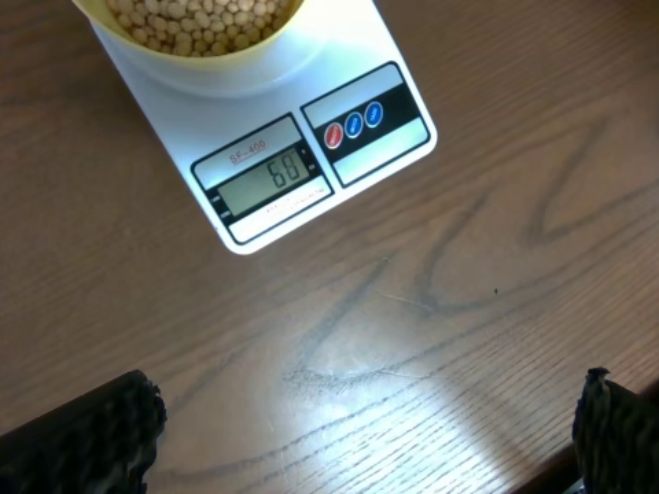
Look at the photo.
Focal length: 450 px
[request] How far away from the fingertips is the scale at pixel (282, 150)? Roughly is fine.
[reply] approx. 203 millimeters
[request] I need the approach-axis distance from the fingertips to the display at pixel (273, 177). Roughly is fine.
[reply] approx. 190 millimeters
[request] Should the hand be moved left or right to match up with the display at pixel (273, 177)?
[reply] left
